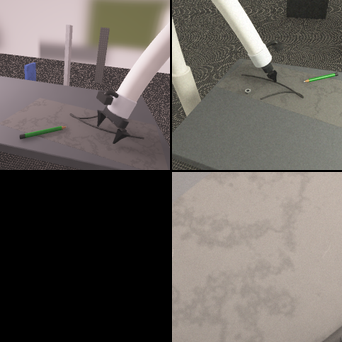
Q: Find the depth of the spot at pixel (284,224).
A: 12.4cm
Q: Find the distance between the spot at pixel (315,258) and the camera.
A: 12.0cm
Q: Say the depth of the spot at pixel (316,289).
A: 11.7cm
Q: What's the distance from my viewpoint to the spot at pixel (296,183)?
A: 12.7cm
